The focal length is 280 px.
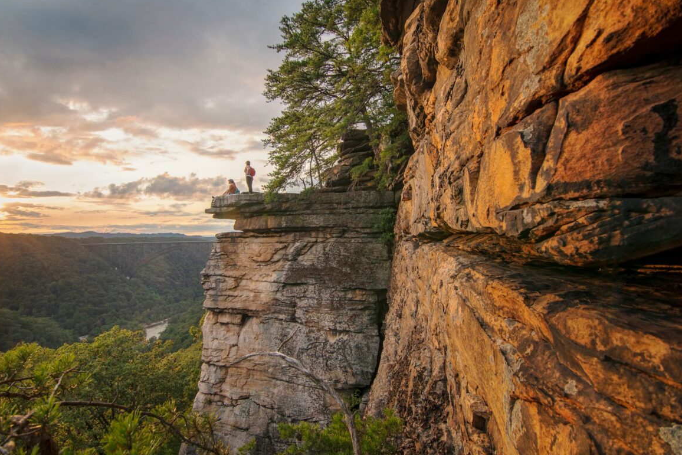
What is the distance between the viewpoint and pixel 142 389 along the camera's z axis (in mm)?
13679

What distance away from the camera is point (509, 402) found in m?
2.16

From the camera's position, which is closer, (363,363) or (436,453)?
(436,453)

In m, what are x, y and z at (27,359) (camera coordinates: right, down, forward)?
(-2.75, 1.15, 2.40)

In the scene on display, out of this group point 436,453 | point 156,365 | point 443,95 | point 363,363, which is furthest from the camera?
point 156,365

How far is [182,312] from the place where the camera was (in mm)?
53824

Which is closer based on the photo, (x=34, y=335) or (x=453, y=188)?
(x=453, y=188)

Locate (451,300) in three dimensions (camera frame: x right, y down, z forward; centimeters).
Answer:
(136, 90, 344)

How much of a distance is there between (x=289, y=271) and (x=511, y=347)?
963 cm

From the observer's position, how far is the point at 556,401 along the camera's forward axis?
5.75 ft

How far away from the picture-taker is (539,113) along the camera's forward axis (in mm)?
2244

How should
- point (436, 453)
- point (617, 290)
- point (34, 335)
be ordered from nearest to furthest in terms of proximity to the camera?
point (617, 290)
point (436, 453)
point (34, 335)

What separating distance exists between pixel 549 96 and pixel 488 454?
315cm

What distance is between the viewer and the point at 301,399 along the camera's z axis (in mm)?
10385

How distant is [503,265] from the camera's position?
3095mm

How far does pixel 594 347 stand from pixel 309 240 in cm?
988

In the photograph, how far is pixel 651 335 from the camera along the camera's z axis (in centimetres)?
144

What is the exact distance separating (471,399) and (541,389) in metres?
1.27

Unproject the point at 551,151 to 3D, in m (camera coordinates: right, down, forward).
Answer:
(1.58, -0.57, 2.11)

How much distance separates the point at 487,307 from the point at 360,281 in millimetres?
7937

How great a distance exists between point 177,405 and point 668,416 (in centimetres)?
1937

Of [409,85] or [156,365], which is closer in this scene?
[409,85]

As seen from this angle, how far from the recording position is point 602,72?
6.18ft
